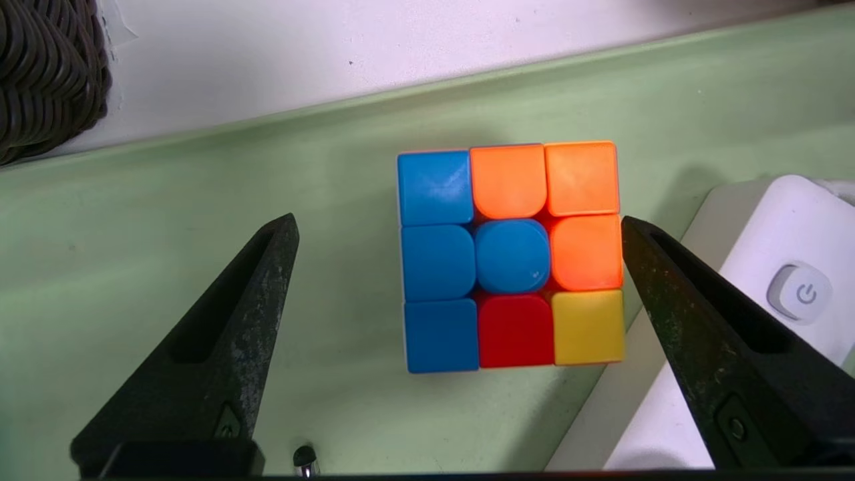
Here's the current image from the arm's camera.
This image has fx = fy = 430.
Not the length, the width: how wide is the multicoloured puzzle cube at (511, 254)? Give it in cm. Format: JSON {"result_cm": 5.5}
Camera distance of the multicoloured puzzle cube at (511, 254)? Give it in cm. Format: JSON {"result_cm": 10.8}
